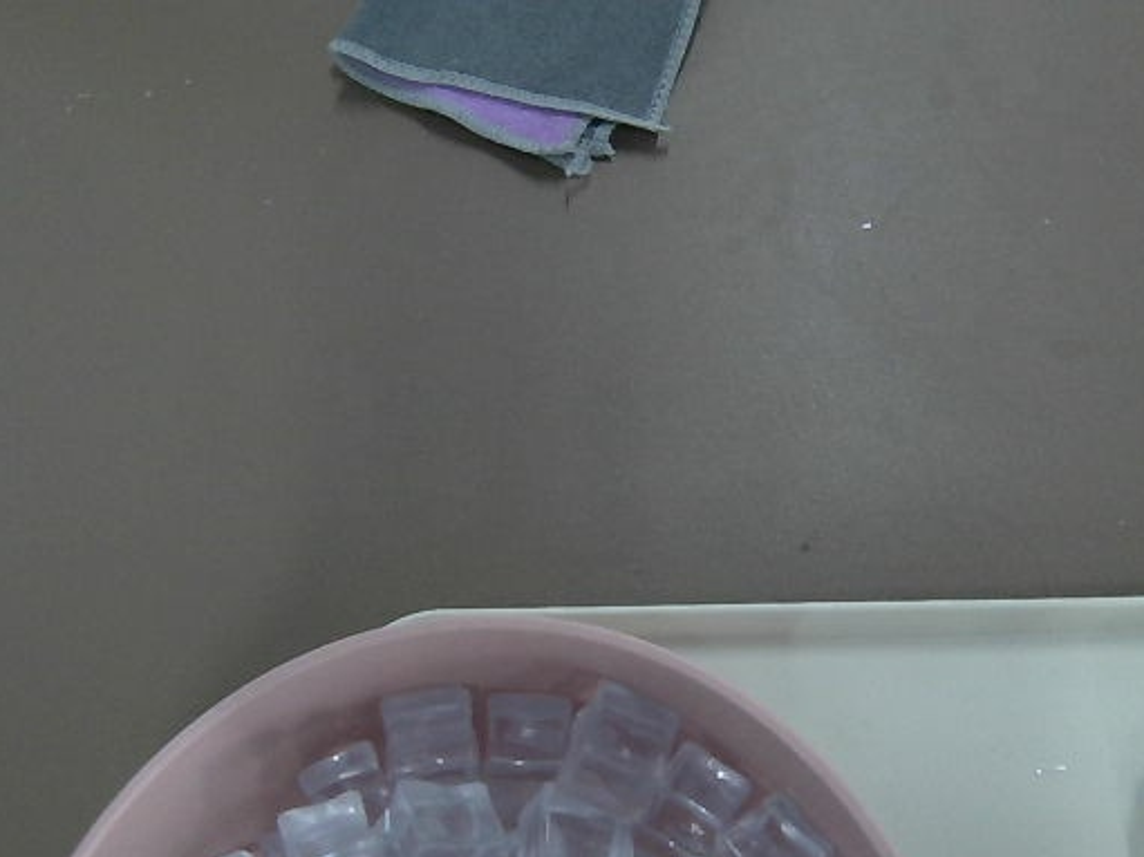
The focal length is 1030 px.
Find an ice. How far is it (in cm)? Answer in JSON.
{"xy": [433, 744], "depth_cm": 25.6}
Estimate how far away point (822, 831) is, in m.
0.24
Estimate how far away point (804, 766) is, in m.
0.23
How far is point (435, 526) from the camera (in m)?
0.35
